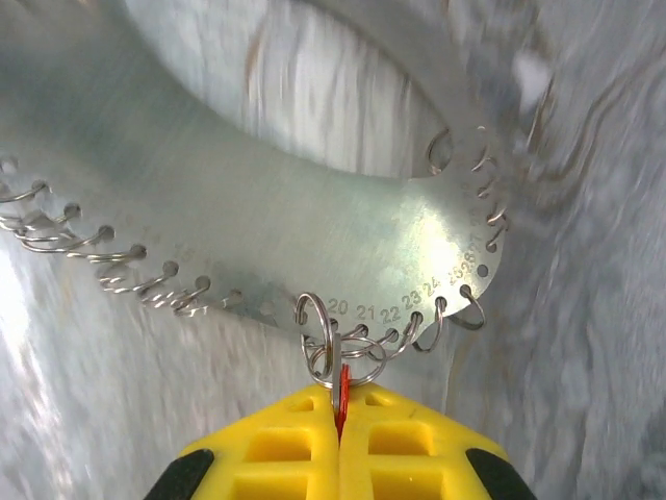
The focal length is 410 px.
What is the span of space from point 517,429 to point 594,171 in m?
0.12

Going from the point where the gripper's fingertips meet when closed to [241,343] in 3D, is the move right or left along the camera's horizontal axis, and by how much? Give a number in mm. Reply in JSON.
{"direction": "left", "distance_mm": 32}

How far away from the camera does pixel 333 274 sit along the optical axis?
141mm

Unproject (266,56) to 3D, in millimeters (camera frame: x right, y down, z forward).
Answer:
(-22, -64, 134)

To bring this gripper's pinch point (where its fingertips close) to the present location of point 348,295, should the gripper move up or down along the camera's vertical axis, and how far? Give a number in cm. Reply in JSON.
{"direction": "up", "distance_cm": 2.0}

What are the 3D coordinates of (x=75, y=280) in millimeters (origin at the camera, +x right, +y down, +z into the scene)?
(-77, 9, 119)

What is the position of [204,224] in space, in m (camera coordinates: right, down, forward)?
(-0.041, -0.008, 0.128)

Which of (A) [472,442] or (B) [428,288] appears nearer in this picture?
(A) [472,442]

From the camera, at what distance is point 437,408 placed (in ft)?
0.52

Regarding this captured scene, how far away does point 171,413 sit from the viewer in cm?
12.9

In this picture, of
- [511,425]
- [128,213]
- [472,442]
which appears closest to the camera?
[472,442]

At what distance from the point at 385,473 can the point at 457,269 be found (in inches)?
4.14

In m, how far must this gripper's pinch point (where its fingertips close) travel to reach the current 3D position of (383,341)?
0.05

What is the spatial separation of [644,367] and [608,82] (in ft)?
0.44

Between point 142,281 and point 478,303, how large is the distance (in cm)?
12.2

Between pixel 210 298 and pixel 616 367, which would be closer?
pixel 210 298

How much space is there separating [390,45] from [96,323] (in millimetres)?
136

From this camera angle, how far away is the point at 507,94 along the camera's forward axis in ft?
0.53

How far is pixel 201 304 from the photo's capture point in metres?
0.13

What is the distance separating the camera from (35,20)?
11.3cm

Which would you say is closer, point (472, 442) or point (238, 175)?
point (472, 442)

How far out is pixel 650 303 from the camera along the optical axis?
7.55 inches

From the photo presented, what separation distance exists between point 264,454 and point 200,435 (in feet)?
0.23

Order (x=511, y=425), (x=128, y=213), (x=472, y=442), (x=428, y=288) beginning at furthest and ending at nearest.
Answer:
(x=511, y=425)
(x=428, y=288)
(x=128, y=213)
(x=472, y=442)

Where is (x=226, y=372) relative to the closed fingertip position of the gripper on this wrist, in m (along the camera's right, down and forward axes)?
(-0.037, 0.005, 0.040)

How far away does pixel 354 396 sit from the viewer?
8.4 centimetres

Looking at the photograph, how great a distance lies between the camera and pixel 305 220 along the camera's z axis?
13.8 centimetres
